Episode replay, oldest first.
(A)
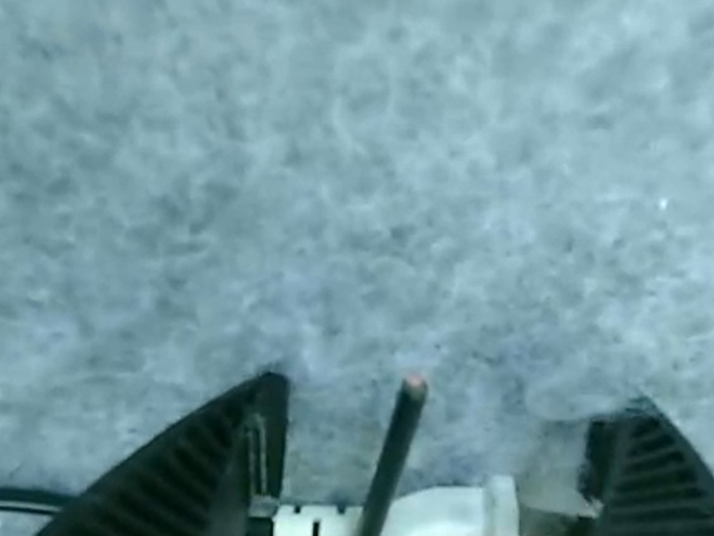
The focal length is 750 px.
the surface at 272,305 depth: 0.110 meters
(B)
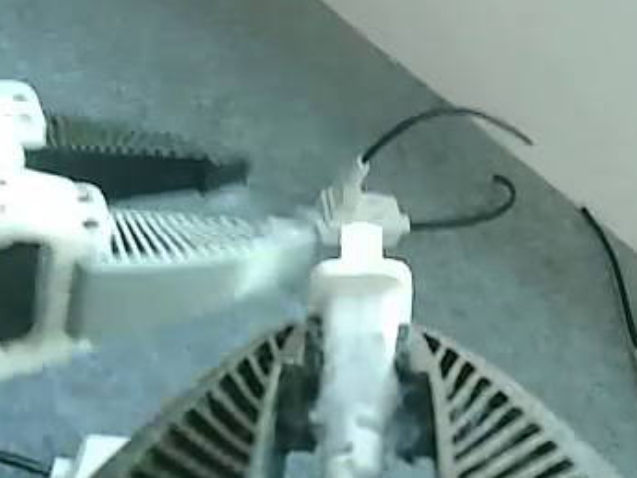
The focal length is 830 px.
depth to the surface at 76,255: 0.182 meters
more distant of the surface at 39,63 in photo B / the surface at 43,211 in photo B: the surface at 39,63 in photo B
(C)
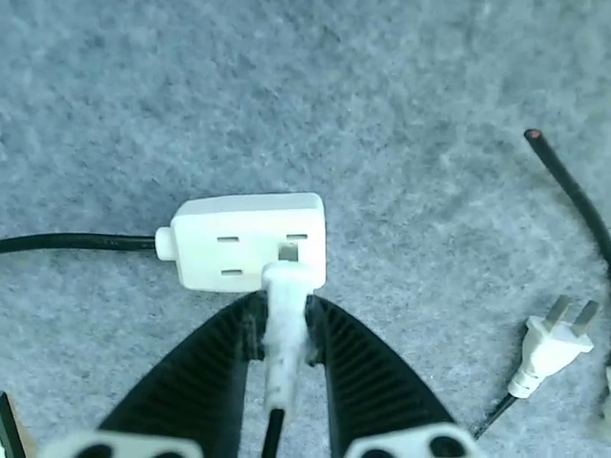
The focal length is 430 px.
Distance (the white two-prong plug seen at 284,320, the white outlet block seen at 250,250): 0.029 meters
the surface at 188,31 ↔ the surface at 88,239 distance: 0.082 meters
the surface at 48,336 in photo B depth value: 0.192 meters
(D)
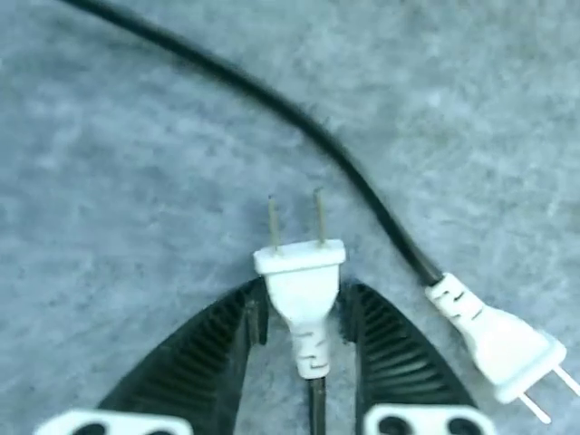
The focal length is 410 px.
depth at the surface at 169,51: 0.096 meters
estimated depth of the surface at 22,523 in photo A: 0.129 meters
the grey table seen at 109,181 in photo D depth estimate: 0.102 meters
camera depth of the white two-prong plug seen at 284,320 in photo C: 0.118 meters
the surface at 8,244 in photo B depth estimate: 0.176 meters
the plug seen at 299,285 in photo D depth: 0.100 meters
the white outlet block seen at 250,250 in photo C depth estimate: 0.137 meters
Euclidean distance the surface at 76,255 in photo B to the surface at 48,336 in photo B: 0.022 meters
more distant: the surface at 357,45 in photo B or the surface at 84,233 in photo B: the surface at 357,45 in photo B
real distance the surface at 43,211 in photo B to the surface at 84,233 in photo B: 0.009 meters
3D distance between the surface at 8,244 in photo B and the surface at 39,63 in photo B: 0.321 meters
